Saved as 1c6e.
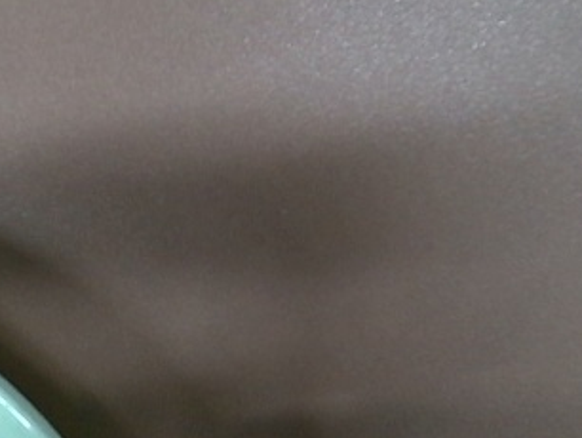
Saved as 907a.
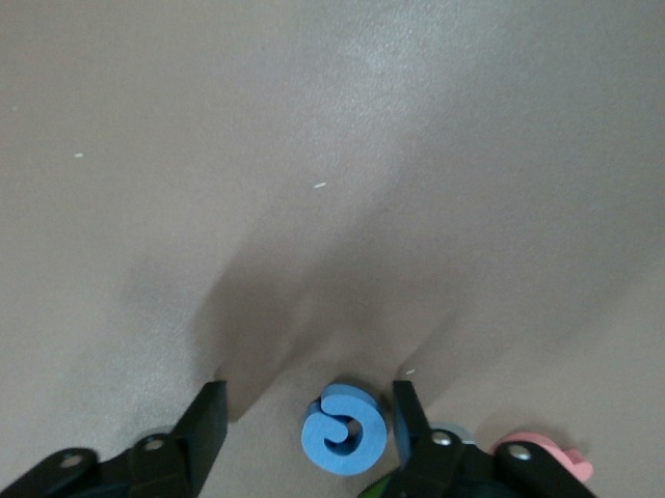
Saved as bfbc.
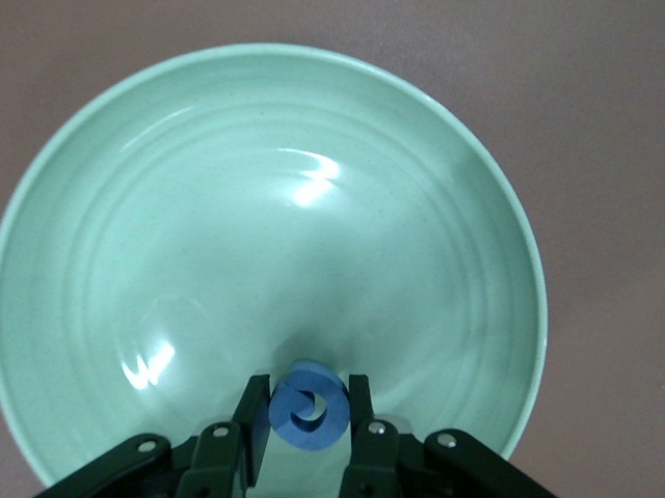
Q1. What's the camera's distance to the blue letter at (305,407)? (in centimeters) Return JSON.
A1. {"value_cm": 14.5}

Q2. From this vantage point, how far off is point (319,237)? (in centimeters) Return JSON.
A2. {"value_cm": 16.0}

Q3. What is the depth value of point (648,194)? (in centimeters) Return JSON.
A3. {"value_cm": 16.3}

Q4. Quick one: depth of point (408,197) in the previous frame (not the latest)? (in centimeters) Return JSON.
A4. {"value_cm": 14.6}

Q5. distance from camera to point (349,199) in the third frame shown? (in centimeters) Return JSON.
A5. {"value_cm": 15.8}

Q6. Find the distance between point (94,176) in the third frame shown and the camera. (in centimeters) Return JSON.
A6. {"value_cm": 15.0}

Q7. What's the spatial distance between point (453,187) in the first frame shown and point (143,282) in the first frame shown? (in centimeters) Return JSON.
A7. {"value_cm": 6.1}

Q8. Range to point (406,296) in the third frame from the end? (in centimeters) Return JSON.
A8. {"value_cm": 14.2}

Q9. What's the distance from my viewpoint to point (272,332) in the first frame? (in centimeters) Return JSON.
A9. {"value_cm": 14.3}

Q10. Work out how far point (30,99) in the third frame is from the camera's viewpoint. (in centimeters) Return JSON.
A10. {"value_cm": 15.7}

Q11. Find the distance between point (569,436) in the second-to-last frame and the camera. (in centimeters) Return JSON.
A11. {"value_cm": 15.7}

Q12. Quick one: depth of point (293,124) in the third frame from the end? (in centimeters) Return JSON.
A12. {"value_cm": 13.8}

